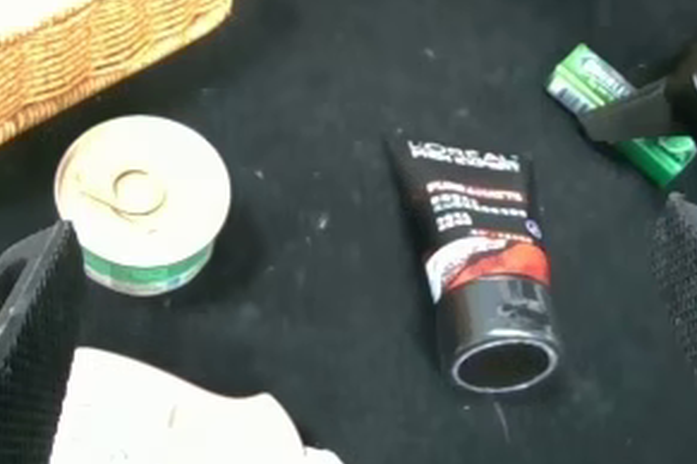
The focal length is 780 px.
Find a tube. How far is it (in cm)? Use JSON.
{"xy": [468, 190], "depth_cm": 33.9}
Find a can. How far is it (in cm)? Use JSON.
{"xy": [142, 180], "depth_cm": 29.7}
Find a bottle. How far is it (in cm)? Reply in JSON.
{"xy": [173, 455], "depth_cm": 26.2}
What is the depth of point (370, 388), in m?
0.32
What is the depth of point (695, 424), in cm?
34.1
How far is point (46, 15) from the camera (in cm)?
28.5
